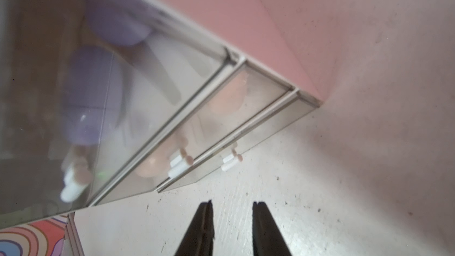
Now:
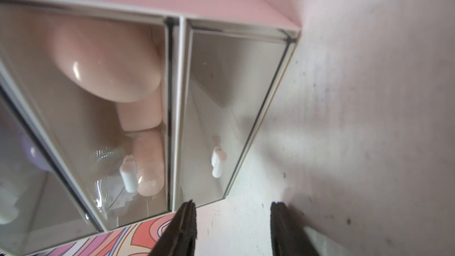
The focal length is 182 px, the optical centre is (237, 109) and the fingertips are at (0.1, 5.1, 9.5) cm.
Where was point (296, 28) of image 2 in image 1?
[320, 98]
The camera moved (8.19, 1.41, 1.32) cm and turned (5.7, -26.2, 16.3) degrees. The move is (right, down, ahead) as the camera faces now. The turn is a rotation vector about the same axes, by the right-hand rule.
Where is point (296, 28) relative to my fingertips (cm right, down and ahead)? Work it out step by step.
Same point in image 1: (320, 98)
Lens distortion: small
Corrected for the turn = (320, 98) rotated by (-5.7, 26.2, -16.3) degrees = (448, 68)
Parallax in x = 448 − 296 = 152 px
Pixels from centre = 448 − 237 = 211 px
Depth = (focal length × move right − pixels from centre × move ahead) / parallax = (182 × 8.19 − 211 × 1.32) / 152 = (1490.58 − 278.52) / 152 = 1212.06 / 152 = 8.0 cm
Right of the camera ≈ 2.6 cm
Down from the camera ≈ -3.3 cm
From the fingertips = (right, down, depth) − fingertips = (2.6, -3.3, 8.0) − (0.1, 5.1, 9.5) = (2.5, -8.4, -1.5) cm
Between the fingers? no
